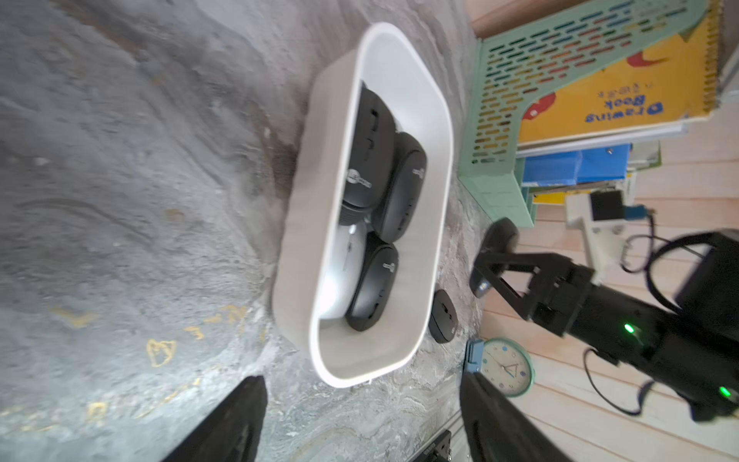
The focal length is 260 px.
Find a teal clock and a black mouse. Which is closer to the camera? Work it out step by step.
Teal clock: at (506, 368), depth ~ 61.1 cm
Black mouse: at (442, 321), depth ~ 40.5 cm
Comparison: 40.5 < 61.1
Answer: black mouse
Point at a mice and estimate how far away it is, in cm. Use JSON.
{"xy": [393, 212], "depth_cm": 23.4}
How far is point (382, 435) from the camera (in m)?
0.341
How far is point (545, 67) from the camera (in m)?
0.406
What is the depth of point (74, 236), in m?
0.120
